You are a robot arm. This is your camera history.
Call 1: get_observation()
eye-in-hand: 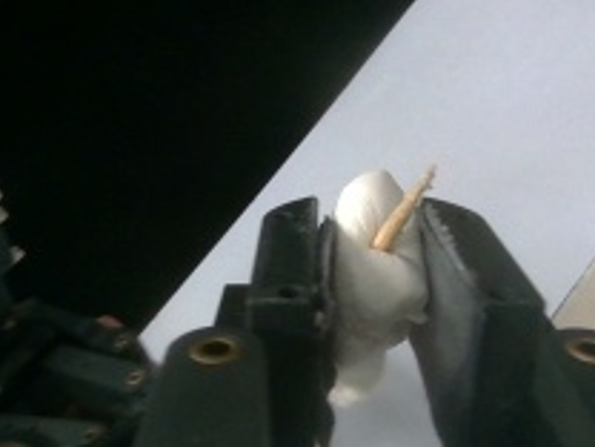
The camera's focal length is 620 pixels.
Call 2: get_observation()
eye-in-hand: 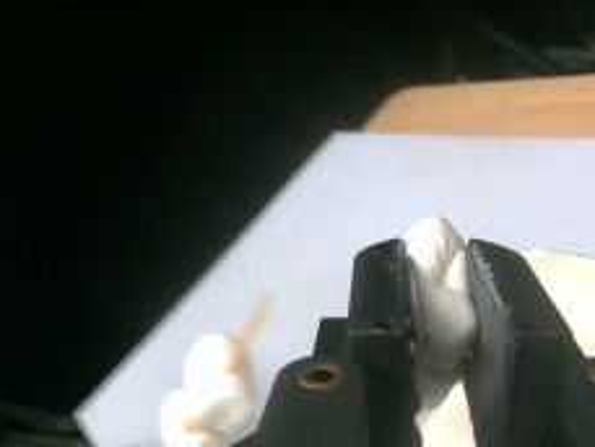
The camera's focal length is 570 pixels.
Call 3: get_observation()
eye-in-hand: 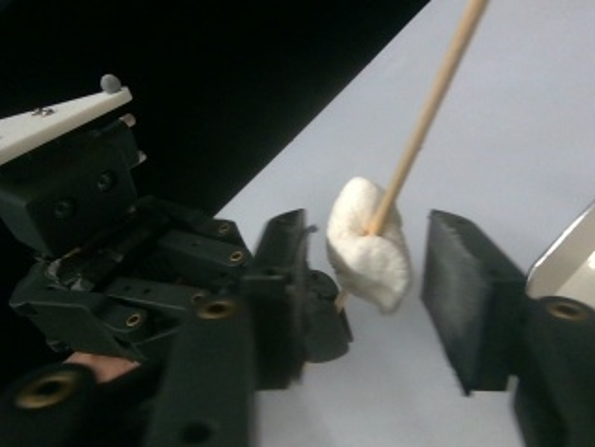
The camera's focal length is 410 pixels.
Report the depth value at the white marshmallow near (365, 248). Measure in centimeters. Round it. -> 9 cm
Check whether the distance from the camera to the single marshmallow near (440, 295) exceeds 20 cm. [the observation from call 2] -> nope
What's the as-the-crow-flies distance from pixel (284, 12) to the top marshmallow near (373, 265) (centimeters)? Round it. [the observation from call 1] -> 104 cm
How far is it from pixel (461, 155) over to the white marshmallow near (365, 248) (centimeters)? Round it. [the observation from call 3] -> 22 cm
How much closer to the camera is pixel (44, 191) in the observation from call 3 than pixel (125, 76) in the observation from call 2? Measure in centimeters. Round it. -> 92 cm
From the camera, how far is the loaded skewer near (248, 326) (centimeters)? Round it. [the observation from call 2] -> 46 cm
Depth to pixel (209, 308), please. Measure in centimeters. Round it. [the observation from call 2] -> 52 cm
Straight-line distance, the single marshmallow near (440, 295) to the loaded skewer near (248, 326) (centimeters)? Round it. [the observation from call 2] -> 37 cm
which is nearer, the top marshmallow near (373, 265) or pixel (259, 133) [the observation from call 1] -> the top marshmallow near (373, 265)
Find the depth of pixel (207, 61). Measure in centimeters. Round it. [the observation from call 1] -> 103 cm
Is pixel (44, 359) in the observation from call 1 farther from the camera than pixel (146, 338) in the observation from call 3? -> yep
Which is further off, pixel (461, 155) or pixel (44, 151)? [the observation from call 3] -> pixel (461, 155)
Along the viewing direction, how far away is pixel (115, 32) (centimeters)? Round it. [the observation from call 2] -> 105 cm
